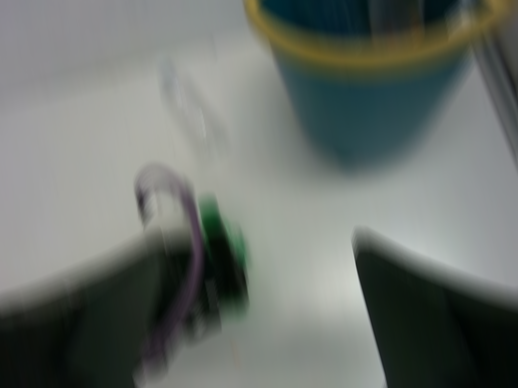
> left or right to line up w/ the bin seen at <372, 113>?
right
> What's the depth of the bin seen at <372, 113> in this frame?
32.1cm
